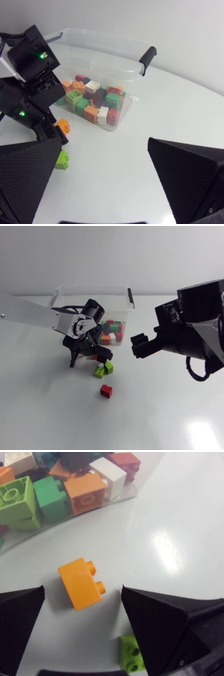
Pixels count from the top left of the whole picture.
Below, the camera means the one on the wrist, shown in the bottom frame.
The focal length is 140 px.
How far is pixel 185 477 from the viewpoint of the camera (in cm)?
17.0

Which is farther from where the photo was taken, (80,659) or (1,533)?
(80,659)

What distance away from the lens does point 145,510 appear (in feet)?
0.470

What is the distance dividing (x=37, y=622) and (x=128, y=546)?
0.358 feet

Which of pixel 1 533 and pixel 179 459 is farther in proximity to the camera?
pixel 179 459

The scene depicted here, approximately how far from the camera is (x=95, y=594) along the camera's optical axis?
89 millimetres

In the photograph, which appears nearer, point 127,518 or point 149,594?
point 149,594

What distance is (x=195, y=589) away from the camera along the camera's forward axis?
0.135m

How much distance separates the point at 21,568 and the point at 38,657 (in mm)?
90

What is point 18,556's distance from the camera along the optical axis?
0.114m

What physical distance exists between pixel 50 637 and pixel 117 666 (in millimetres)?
69

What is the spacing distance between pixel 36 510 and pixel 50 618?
9.1 cm

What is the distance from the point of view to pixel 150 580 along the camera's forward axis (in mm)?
129

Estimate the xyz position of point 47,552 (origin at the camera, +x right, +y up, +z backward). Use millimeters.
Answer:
(-59, 10, -119)

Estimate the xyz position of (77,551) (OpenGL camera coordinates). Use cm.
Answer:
(-3.1, 1.1, -12.4)

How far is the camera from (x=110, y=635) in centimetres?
11.5

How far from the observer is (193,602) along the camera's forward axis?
0.058 m
